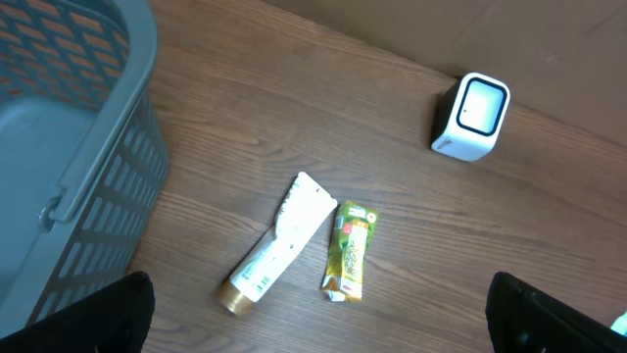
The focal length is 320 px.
<question>How far off is pixel <250, 183> from whoever took this picture in cm? Answer in a sentence.</question>
<answer>The depth is 48.5 cm.</answer>
<question>How far off is pixel <340, 113> from whoever took this picture in cm? Answer in a sentence.</question>
<answer>The depth is 54.3 cm.</answer>
<question>How far off is pixel <261, 102> from whoever took this picture in cm? Answer in a sentence.</question>
<answer>The depth is 52.0 cm.</answer>
<question>How far off is pixel <227, 226> from whoever took this picture in cm? Answer in a sentence.</question>
<answer>The depth is 46.3 cm.</answer>
<question>How far off is pixel <302, 292> from whoever took this picture in cm? Answer in a sentence.</question>
<answer>The depth is 46.1 cm.</answer>
<question>How far off is pixel <600, 82> from whoever took this picture in cm? Answer in a sentence.</question>
<answer>The depth is 52.5 cm.</answer>
<question>Depth of pixel <603, 199> from the viewer in cm? Tell me briefly.</question>
<answer>60.5 cm or so.</answer>
<question>Please estimate how far pixel <302, 292> lies from pixel <261, 102>. Give it in cm. Tell me briefly.</question>
<answer>Estimated: 30.4 cm.</answer>
